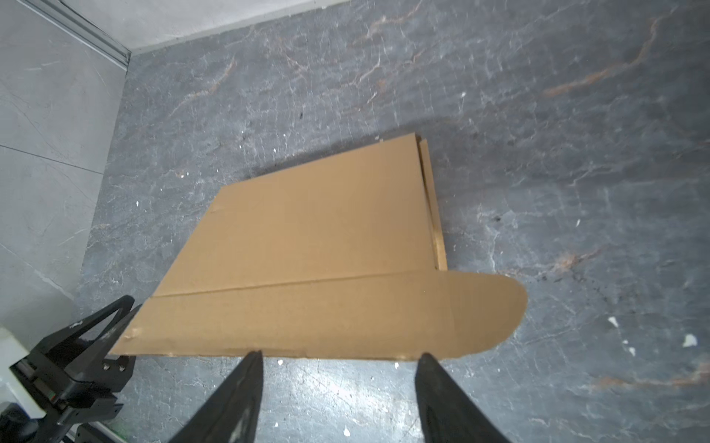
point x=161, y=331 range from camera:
20.6 centimeters.
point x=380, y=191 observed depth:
22.3 centimeters.
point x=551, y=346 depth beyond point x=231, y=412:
17.0 centimeters.
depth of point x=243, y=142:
41.7 centimeters.
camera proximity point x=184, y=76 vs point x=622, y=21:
Point x=622, y=21.
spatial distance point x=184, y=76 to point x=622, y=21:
65.6 centimeters.
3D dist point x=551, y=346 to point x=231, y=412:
29.3 centimeters.
